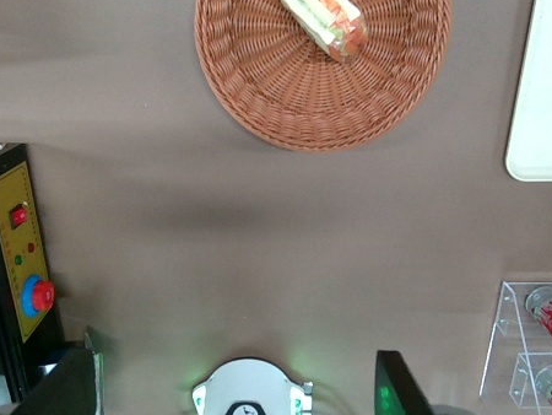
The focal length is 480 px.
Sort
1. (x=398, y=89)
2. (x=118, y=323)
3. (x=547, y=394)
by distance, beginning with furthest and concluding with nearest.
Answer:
(x=118, y=323), (x=547, y=394), (x=398, y=89)

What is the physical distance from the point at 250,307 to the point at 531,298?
43.6cm

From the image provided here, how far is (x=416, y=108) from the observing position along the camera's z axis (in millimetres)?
635

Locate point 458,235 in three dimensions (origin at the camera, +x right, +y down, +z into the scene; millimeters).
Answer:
(271, 41, 707)

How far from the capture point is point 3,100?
2.063 ft

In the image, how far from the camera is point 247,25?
0.583m

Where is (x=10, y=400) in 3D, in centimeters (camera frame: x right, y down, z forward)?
(-36.8, 26.8, 65.5)

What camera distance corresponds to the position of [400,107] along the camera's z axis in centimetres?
59.1

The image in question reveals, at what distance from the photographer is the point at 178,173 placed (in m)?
0.669

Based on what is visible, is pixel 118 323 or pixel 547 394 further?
pixel 118 323

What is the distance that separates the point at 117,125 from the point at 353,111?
318 mm

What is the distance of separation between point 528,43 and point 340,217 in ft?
1.090

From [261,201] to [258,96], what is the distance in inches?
6.07

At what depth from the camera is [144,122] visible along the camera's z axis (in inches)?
25.23

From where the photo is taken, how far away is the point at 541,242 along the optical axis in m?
0.712

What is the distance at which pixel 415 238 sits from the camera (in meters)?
0.709

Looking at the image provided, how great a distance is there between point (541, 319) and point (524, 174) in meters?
0.223

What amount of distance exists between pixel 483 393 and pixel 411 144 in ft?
1.552

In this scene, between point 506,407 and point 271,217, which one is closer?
point 271,217

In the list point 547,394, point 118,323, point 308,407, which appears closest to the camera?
point 547,394

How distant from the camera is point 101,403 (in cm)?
81.9

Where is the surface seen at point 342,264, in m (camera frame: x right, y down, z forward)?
(0.101, 0.086, 0.724)

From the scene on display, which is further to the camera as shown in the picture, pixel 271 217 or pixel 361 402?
pixel 361 402
